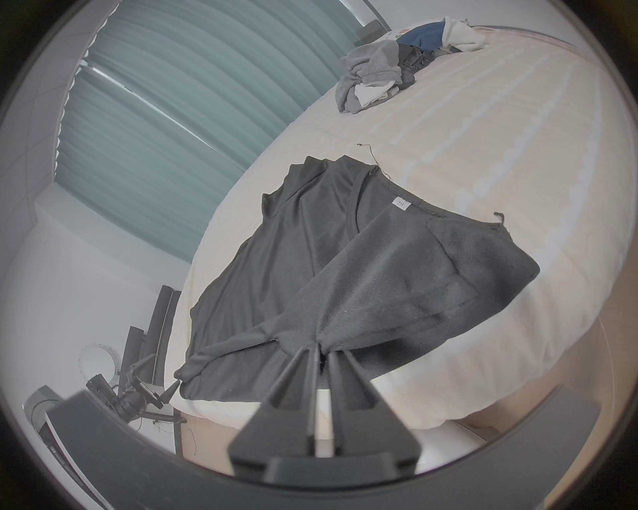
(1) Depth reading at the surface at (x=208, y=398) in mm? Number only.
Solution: 217
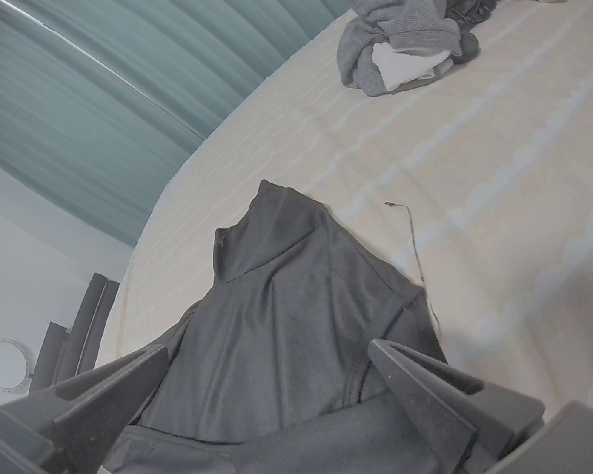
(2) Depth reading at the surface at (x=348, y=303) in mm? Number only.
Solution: 157
